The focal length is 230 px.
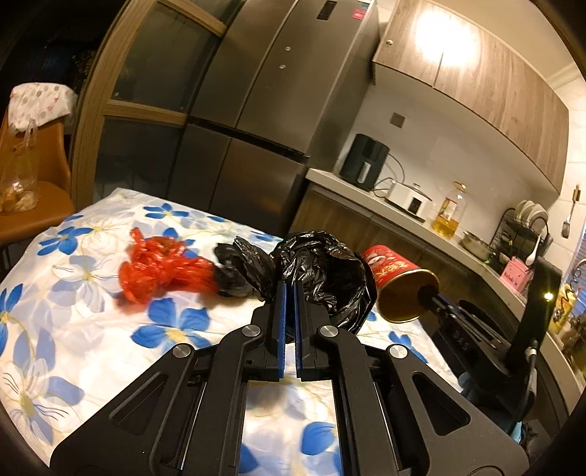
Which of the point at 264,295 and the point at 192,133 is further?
the point at 192,133

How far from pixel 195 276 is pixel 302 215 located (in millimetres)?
823

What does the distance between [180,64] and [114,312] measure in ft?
4.105

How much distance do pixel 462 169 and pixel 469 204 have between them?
251 millimetres

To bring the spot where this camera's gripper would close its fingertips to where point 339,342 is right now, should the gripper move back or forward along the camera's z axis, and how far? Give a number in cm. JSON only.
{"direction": "back", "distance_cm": 5.8}

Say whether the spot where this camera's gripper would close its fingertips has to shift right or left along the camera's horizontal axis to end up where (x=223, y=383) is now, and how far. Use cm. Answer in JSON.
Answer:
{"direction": "left", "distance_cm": 1.9}

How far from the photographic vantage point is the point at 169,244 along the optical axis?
0.768 ft

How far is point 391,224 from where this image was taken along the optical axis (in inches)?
35.87

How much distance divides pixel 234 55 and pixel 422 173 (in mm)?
1341

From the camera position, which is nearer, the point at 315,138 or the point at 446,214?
the point at 315,138

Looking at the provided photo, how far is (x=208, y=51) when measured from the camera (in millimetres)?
899

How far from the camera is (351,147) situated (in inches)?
47.91

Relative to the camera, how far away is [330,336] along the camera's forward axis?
7.6 centimetres

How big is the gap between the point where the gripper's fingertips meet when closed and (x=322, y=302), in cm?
2.1

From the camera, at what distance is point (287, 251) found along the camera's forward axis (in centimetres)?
15.1

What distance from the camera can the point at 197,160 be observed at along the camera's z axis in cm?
103.9

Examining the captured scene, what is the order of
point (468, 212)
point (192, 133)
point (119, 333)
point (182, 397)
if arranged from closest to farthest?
1. point (182, 397)
2. point (119, 333)
3. point (192, 133)
4. point (468, 212)

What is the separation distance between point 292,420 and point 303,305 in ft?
0.510

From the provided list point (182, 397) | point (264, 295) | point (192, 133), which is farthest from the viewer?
point (192, 133)

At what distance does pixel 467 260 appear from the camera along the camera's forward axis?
2.590 ft

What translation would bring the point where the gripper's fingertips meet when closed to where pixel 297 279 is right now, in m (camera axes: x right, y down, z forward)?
(0.005, -0.007, 0.004)

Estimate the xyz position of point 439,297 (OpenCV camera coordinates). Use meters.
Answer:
(0.150, 0.065, 0.182)

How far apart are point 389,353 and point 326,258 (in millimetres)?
91

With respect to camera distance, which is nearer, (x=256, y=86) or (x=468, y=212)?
(x=256, y=86)

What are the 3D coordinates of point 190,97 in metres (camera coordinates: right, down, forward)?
(-0.571, -0.772, 1.011)

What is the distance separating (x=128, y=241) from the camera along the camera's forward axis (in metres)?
0.275

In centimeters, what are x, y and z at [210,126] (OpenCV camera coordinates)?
(-40.4, -53.6, 97.9)
